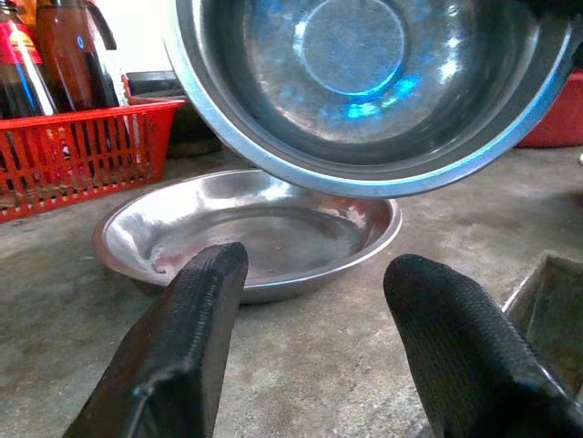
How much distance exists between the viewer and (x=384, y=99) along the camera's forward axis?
173mm

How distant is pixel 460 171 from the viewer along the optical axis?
0.133 m

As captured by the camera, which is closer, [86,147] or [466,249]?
[466,249]

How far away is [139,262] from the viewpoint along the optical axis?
0.217 m

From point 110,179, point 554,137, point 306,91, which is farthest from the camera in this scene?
point 554,137

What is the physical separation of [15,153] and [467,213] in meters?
0.379

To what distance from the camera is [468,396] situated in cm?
6.2

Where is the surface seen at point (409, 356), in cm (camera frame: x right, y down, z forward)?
(2.8, 3.3, 9.0)

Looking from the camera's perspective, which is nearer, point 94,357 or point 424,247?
point 94,357

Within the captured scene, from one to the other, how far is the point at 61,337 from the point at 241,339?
89 mm

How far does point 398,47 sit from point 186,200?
192 mm

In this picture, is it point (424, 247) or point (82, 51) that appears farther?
point (82, 51)

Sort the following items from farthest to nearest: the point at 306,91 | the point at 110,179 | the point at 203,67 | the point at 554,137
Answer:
the point at 554,137, the point at 110,179, the point at 306,91, the point at 203,67

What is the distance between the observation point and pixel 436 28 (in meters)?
0.164

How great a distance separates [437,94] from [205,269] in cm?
14.0

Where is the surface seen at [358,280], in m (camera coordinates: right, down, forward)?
(0.037, 0.035, 0.215)

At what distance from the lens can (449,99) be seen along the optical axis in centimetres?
16.6

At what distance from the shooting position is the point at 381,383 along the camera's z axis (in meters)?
0.146

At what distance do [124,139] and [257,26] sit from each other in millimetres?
251

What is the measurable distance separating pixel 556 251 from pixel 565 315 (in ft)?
0.134

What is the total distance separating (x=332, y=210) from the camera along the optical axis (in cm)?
28.8

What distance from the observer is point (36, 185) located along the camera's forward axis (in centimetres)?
33.2

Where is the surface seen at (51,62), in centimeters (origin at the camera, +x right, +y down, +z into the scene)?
(-22.6, -14.7, 34.3)
